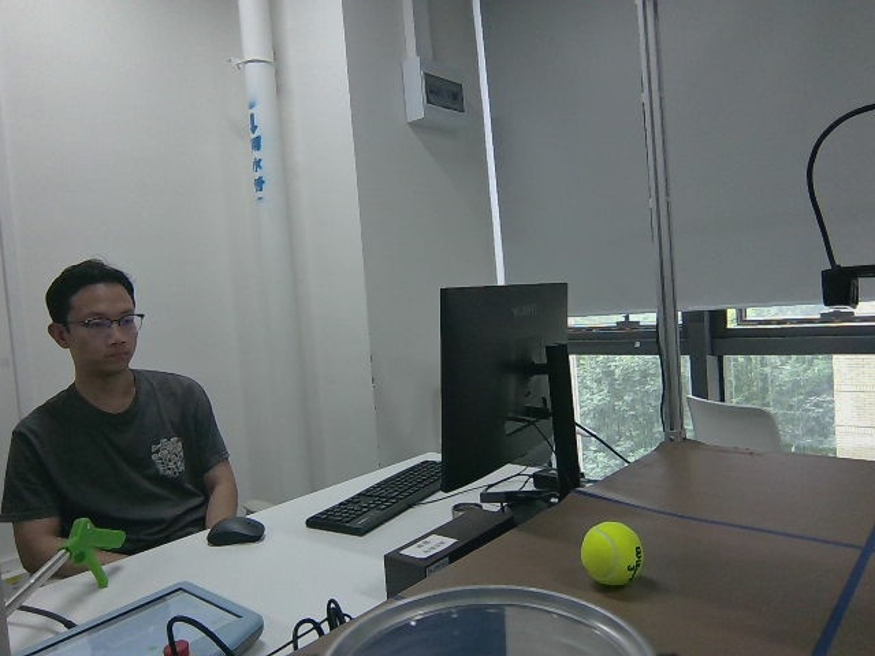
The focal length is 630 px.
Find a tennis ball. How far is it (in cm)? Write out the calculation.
Location: (611, 552)
Opposite edges: (612, 522), (612, 585)
Apparent size = 585 - 522 = 63 px
Actual size: about 6.6 cm
Depth = focal length * actual size / apparent size = 630 * 6.6 / 63 = 66.0 cm
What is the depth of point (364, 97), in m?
2.360
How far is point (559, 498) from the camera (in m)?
1.139
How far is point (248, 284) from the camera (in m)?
2.555
